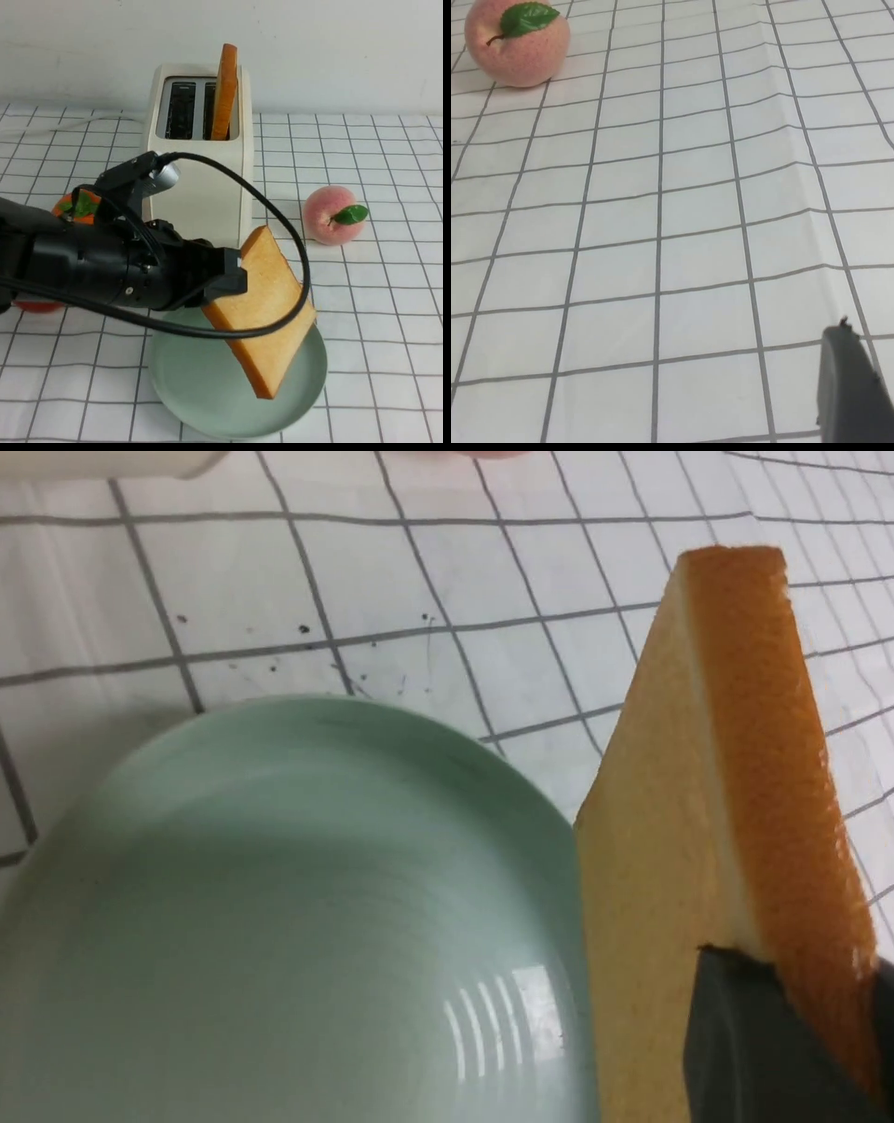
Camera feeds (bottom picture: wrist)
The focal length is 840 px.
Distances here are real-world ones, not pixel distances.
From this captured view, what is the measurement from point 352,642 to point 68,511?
0.08 meters

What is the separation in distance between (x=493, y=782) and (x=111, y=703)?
0.11 meters

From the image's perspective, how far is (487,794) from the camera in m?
0.25

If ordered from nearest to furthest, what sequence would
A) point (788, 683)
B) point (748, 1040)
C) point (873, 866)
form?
point (748, 1040) → point (788, 683) → point (873, 866)

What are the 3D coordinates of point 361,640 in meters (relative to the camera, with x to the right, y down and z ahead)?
(-0.026, -0.044, 0.255)

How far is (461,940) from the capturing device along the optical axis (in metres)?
0.23

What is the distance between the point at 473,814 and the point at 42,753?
4.58 inches

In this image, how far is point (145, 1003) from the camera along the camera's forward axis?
182 mm

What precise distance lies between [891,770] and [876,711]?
3.7 centimetres

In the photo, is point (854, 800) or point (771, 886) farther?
point (854, 800)

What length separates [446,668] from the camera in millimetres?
274

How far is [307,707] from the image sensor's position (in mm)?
219

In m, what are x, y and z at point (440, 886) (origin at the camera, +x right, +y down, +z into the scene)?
(-0.002, 0.028, 0.237)

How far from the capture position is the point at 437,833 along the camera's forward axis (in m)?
0.24

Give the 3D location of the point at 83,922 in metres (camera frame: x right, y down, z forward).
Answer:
(-0.075, 0.028, 0.176)

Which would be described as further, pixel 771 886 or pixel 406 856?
pixel 406 856

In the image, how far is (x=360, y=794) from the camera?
230 mm

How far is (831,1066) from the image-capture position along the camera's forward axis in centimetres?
8.4

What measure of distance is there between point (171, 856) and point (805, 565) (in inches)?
16.40

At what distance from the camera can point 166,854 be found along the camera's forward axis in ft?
0.63

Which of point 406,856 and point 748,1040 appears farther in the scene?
point 406,856

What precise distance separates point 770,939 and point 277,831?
0.458ft

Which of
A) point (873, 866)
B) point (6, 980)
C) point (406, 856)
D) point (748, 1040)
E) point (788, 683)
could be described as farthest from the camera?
point (873, 866)
